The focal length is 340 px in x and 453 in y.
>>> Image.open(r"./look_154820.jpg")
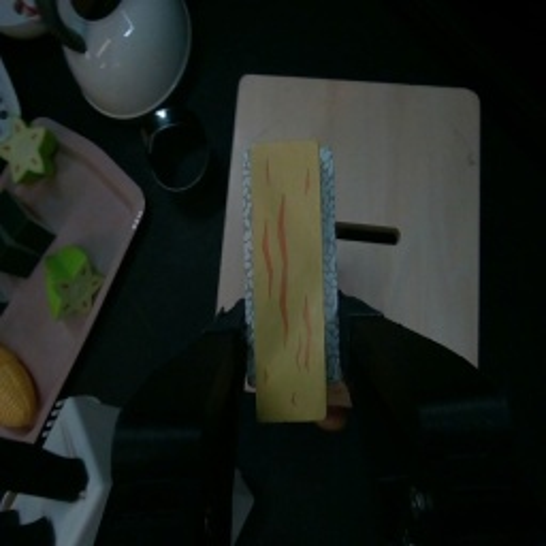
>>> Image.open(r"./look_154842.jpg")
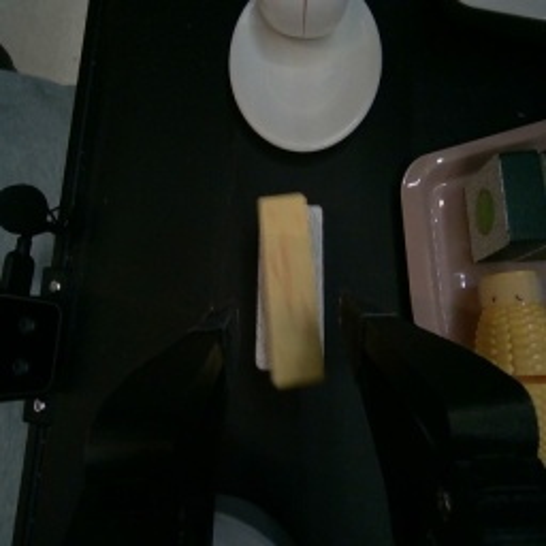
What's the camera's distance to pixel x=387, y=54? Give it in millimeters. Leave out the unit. 264
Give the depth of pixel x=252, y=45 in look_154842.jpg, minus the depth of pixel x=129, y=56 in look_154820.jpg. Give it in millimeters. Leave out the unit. -85
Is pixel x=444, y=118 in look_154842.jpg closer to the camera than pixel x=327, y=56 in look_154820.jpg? yep
